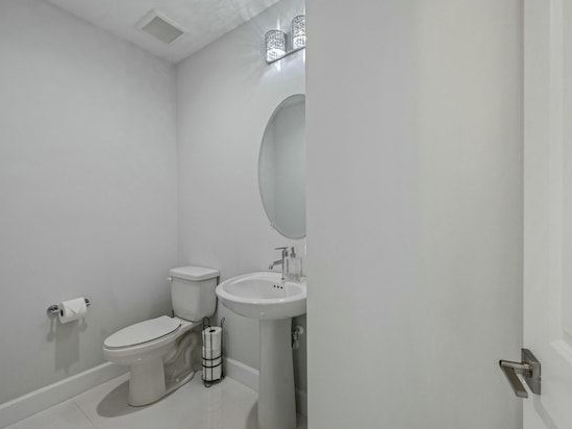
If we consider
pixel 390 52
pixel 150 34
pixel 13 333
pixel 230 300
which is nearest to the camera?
pixel 390 52

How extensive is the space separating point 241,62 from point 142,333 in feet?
6.69

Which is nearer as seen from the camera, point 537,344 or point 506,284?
point 537,344

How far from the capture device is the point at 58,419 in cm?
162

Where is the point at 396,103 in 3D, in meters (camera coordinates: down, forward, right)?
(-0.34, 0.79, 0.34)

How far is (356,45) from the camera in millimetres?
878

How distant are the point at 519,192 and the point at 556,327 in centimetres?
32

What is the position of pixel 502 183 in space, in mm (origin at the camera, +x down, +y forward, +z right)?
(-75, 620, 525)

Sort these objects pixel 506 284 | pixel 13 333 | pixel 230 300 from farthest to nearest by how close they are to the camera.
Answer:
pixel 13 333 > pixel 230 300 > pixel 506 284

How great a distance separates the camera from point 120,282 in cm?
208

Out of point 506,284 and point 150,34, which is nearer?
point 506,284

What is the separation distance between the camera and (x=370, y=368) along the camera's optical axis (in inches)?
33.4

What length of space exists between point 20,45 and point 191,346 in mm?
2332

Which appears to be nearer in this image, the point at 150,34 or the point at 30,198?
the point at 30,198

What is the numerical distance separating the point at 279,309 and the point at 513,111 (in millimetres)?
1092

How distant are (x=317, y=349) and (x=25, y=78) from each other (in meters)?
2.34

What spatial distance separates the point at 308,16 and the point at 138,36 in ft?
5.73

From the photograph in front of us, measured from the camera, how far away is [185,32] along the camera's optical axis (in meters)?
2.01

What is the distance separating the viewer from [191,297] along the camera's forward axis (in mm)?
2033

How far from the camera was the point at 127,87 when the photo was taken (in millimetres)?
2140

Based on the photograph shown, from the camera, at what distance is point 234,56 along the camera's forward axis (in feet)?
6.57

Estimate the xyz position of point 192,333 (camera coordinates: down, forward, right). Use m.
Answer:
(0.97, 2.16, -0.76)

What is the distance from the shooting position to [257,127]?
1.87 meters
